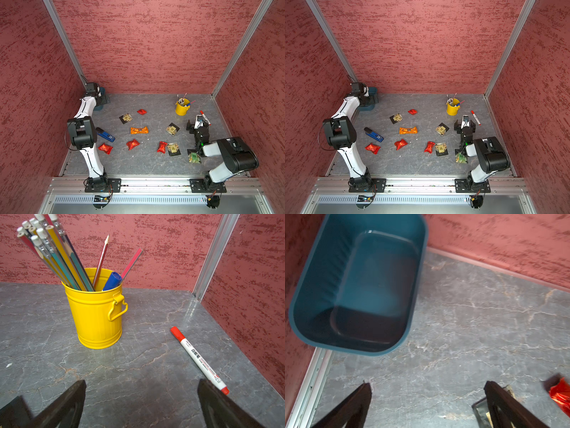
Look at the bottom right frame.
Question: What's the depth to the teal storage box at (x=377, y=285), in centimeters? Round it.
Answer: approx. 25 centimeters

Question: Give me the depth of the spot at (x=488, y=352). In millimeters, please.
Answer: approx. 248 millimeters

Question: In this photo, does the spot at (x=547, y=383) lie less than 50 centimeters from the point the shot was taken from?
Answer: yep

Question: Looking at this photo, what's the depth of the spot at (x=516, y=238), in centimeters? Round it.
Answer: approx. 23 centimeters

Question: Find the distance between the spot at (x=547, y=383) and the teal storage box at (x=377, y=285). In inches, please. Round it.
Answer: approx. 16 inches

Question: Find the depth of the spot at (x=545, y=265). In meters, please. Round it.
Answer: approx. 0.27 meters

